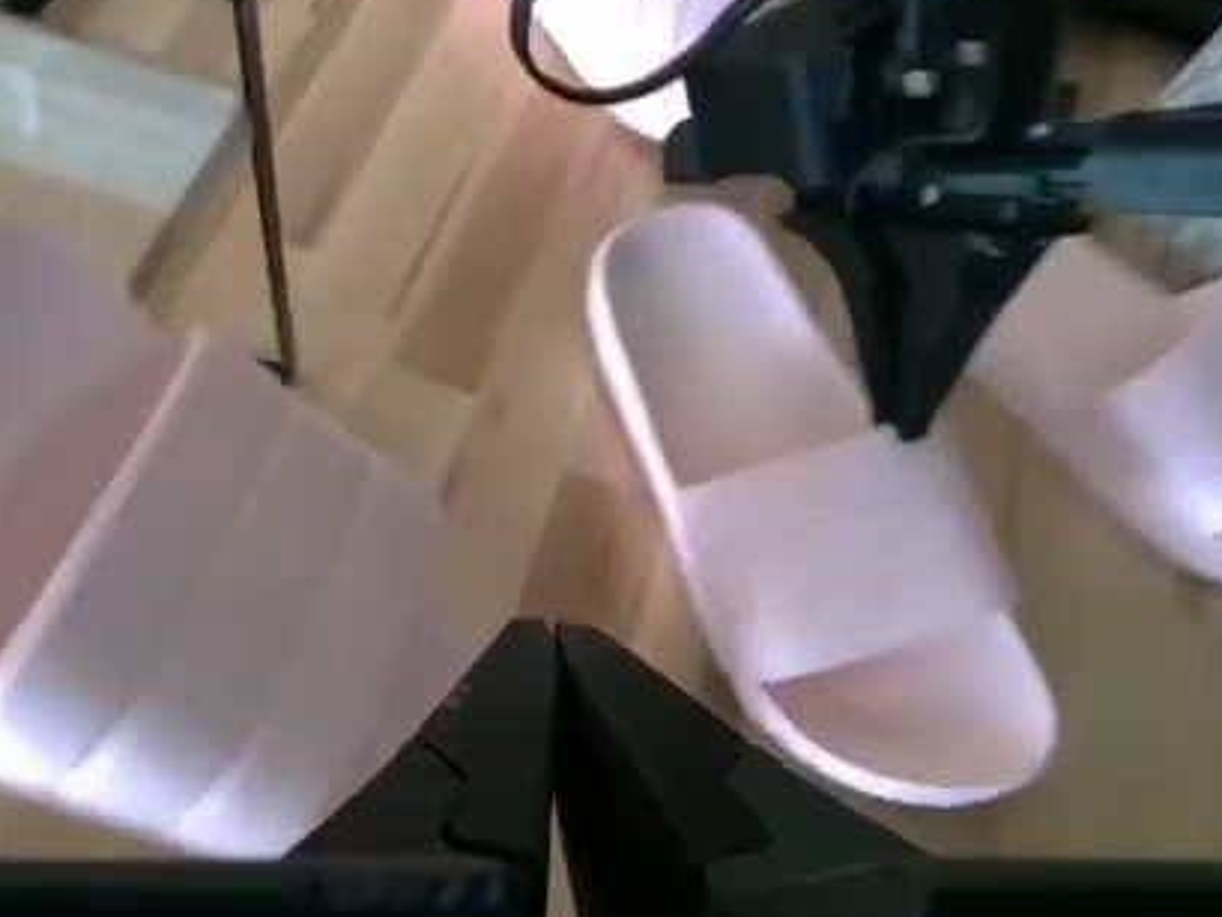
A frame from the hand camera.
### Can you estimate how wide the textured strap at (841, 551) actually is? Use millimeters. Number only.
66

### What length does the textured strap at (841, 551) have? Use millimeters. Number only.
97

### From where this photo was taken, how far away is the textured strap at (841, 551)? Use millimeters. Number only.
306

